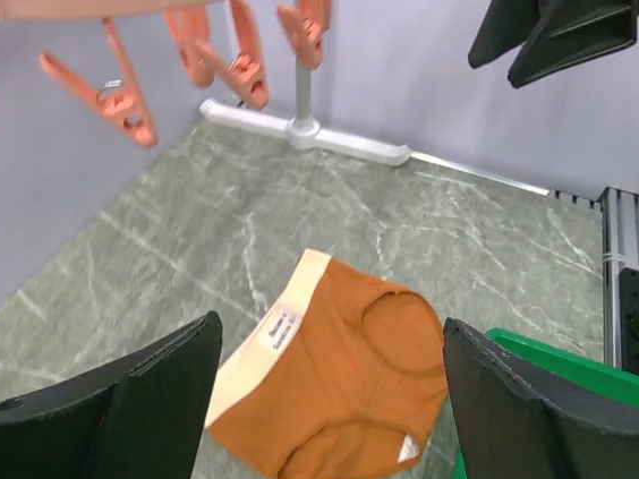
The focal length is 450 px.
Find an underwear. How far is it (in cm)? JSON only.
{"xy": [329, 399], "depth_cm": 47.8}
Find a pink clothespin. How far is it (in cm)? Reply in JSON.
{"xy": [306, 23], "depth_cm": 26.2}
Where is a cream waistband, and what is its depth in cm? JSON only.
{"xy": [255, 357], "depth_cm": 49.4}
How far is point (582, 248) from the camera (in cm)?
66.5
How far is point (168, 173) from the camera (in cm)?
69.1
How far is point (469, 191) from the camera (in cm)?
72.3
